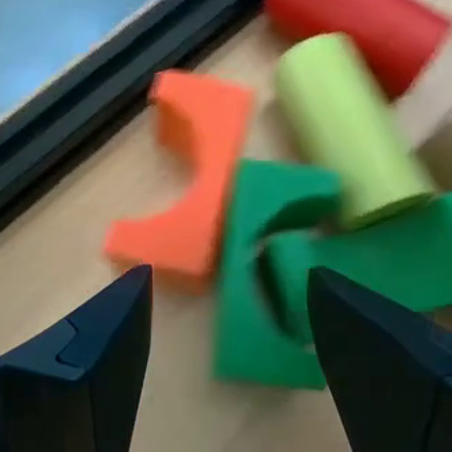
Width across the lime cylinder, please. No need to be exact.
3 cm.
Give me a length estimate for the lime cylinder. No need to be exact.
6 cm.
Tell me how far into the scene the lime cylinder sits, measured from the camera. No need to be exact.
13 cm.
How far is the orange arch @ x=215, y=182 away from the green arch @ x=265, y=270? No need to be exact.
3 cm.
